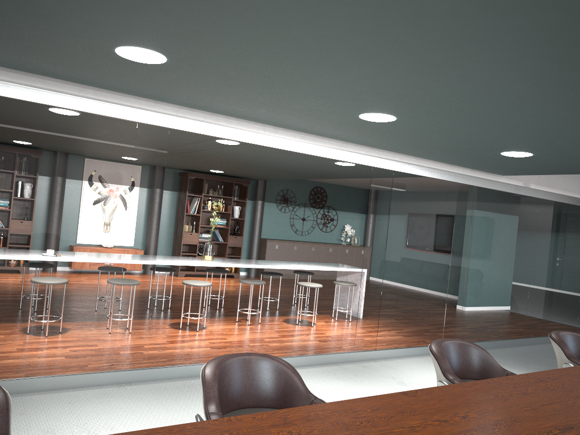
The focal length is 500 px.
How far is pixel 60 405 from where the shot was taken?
3.12m

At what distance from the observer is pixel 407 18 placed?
1.74 meters

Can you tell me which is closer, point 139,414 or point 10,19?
point 10,19

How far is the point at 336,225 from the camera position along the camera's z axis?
1205cm

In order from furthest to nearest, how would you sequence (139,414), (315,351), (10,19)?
1. (315,351)
2. (139,414)
3. (10,19)

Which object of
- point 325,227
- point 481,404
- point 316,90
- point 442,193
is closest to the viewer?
point 481,404

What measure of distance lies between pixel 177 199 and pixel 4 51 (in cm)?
724

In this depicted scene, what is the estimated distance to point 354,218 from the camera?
487 inches

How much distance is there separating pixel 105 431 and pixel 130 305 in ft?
3.25

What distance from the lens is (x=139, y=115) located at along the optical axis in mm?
3569

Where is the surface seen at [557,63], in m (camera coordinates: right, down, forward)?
(1.08, -0.62, 2.02)

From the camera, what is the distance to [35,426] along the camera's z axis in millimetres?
2811

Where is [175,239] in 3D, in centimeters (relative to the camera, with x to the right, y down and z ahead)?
(-221, 43, 972)

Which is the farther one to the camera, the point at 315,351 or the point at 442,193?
the point at 442,193

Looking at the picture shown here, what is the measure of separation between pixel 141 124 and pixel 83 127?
0.40 meters

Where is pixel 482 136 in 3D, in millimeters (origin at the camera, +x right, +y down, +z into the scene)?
(1396, -586, 3645)

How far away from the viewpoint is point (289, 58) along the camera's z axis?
2.31 m

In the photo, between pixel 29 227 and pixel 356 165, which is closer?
pixel 29 227

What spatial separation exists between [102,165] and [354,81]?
1.89 metres

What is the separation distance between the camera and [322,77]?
2564mm

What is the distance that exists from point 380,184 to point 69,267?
289 cm

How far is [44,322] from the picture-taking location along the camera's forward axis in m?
3.32

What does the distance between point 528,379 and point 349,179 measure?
8.31 metres
